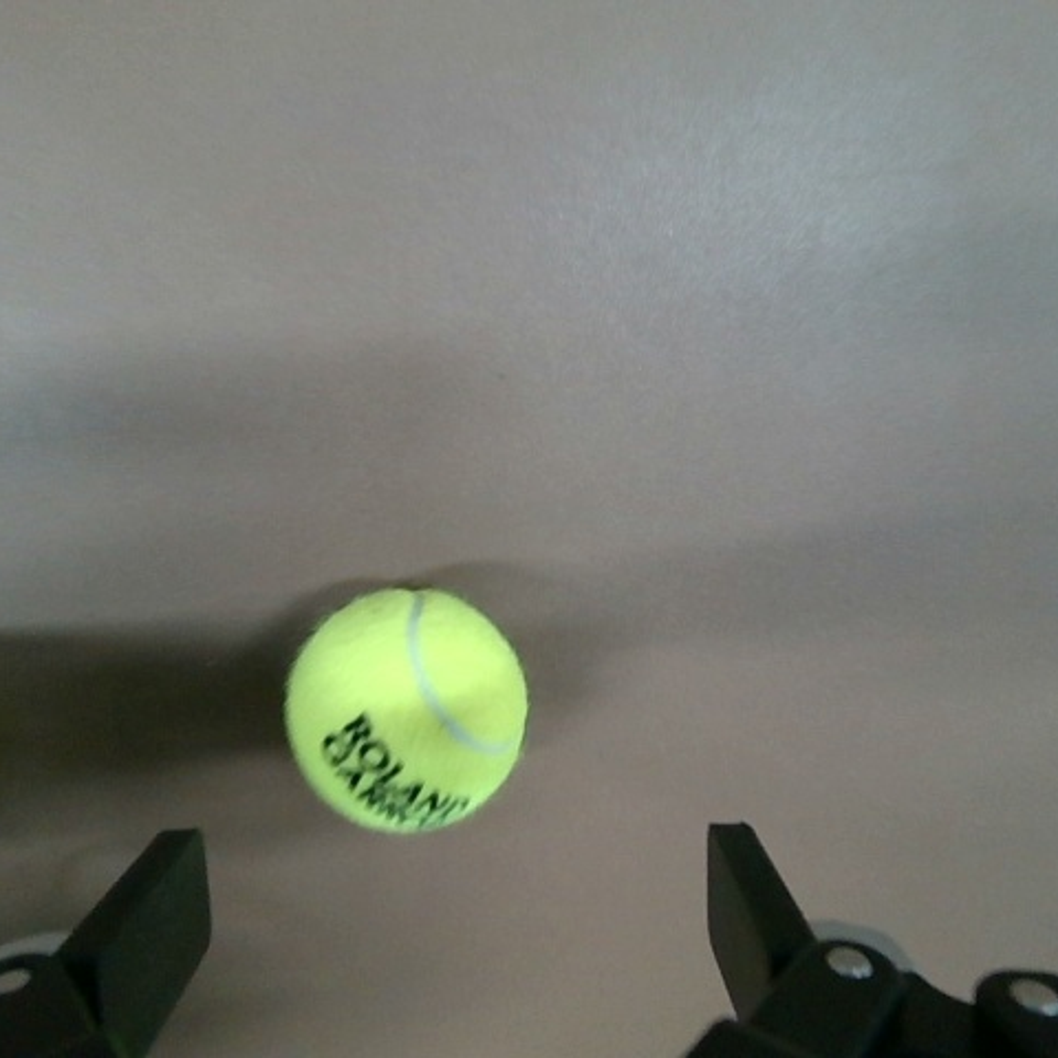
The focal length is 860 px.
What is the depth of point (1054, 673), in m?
0.295
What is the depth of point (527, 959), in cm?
31.0
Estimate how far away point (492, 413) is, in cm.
26.1
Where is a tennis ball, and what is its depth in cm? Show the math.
Pixel: (408, 695)
Edge pixels: (320, 796), (491, 624)
Apparent size = √((491 − 320)² + (796 − 624)²) = 243 px
Physical size ≈ 6.6 cm
Distance = focal length × physical size ÷ apparent size = 860 × 6.6 ÷ 243 = 23.4 cm
